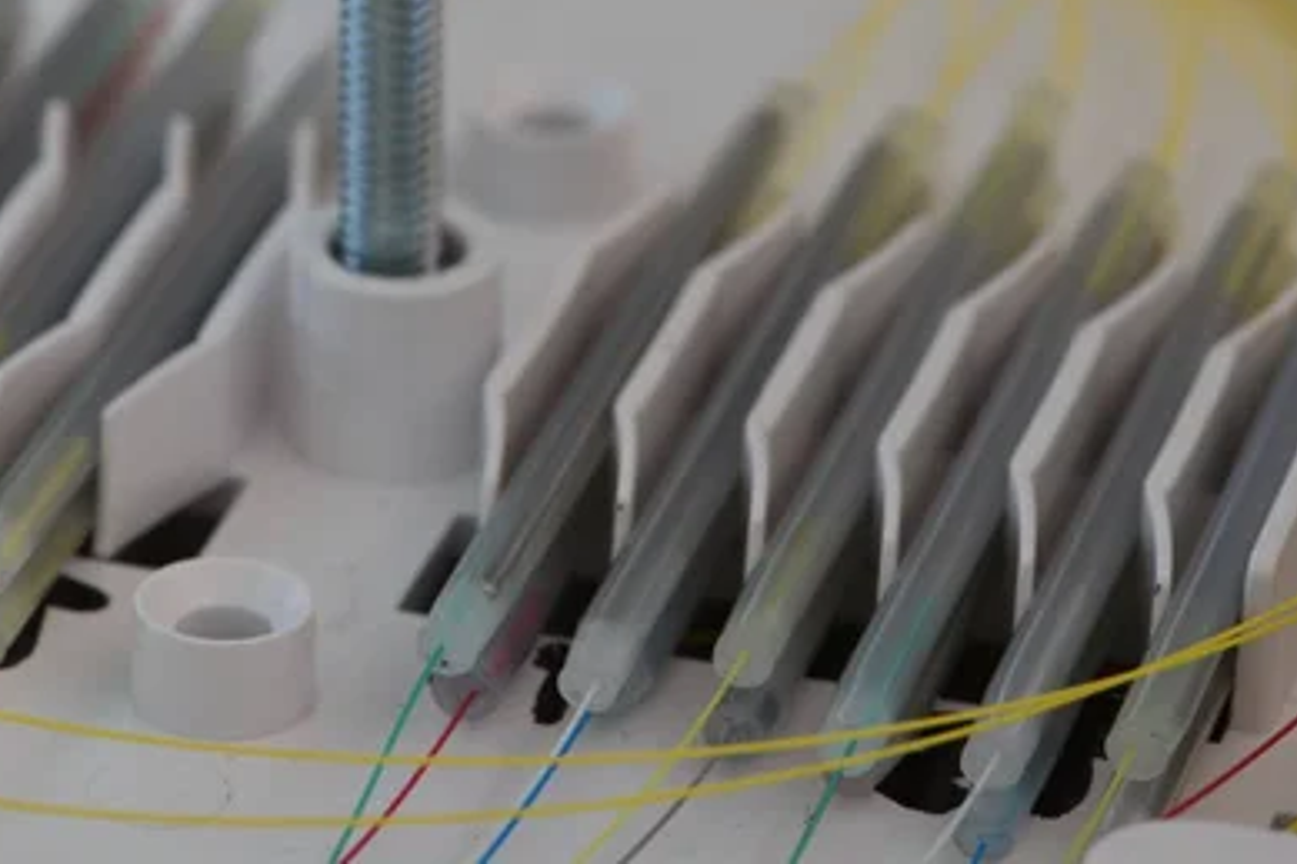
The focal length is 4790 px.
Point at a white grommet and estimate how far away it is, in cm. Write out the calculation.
Pixel: (391, 358)
Edge pixels: (388, 478), (455, 215)
Size in pixels = √((455 − 388)² + (478 − 215)²) = 271 px
Physical size ≈ 1.1 cm
Depth = focal length × physical size / size in pixels = 4790 × 1.1 / 271 = 19.4 cm
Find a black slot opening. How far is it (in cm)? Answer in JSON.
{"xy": [181, 532], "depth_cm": 18.5}
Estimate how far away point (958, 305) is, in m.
0.187
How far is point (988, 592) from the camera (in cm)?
17.9
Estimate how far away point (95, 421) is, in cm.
18.3
